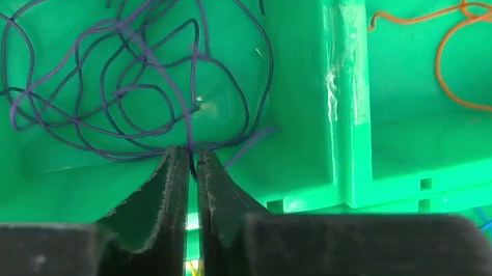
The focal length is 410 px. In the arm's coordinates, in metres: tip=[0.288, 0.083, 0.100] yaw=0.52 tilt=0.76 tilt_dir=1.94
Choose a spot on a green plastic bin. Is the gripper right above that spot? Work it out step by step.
Green plastic bin: at (6, 174)
Where the gripper would land: (171, 124)
Offset right in the image ≈ -0.084 m
Offset up in the image ≈ -0.021 m
Image right, in the arm's axes = (cos(yaw), sin(yaw)) = (cos(0.52), sin(0.52)) = (0.868, 0.497)
Image up, in the arm's axes = (-sin(yaw), cos(yaw)) = (-0.497, 0.868)
Move = offset right * image right + offset up * image up = -0.084 * (0.868, 0.497) + (-0.021) * (-0.497, 0.868) = (-0.062, -0.060) m
Target = tip + move = (0.288, 0.083) + (-0.062, -0.060) = (0.226, 0.023) m
Length of the move = sqrt((-0.062)^2 + (-0.060)^2) = 0.086 m
Lined up (within 0.02 m)? 0.086 >= 0.02, so no
